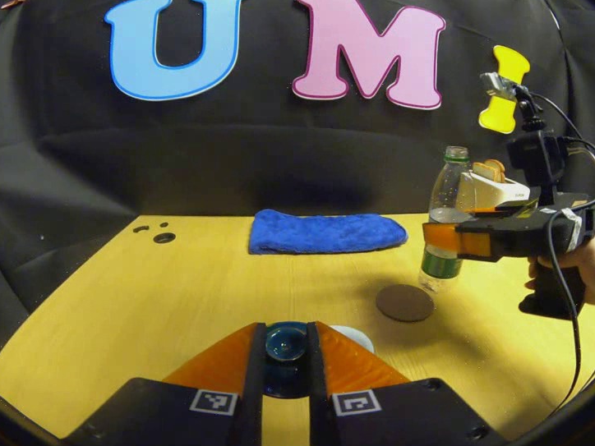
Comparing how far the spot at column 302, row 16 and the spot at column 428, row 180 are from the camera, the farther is the spot at column 428, row 180.
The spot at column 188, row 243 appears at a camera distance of 569 millimeters.
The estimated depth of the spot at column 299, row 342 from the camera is 125 millimeters.
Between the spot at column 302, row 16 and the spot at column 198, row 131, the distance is 376 millimeters.
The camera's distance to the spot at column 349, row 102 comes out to 533 millimeters.
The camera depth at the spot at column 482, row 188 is 558 millimeters.
